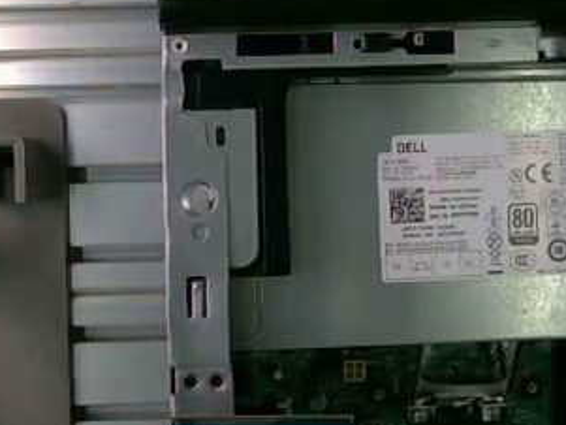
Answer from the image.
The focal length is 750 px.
When the spot at (234, 260) and the spot at (36, 128) are compared by camera distance, the farther is the spot at (36, 128).
From where the picture was taken, the spot at (446, 149) is about 22 centimeters away.
The spot at (158, 172) appears at a camera distance of 37 centimeters.
